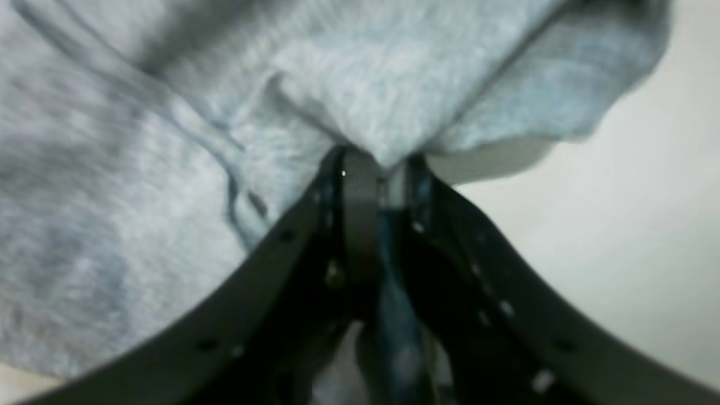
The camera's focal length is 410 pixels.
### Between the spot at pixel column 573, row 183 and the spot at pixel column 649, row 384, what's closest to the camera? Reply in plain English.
I'd say the spot at pixel column 649, row 384.

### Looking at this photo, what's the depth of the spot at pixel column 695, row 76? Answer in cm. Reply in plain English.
15 cm or so.

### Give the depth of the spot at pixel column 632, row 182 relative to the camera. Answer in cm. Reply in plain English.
The spot at pixel column 632, row 182 sits about 15 cm away.

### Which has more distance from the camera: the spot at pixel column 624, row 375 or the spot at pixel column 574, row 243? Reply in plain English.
The more distant is the spot at pixel column 574, row 243.

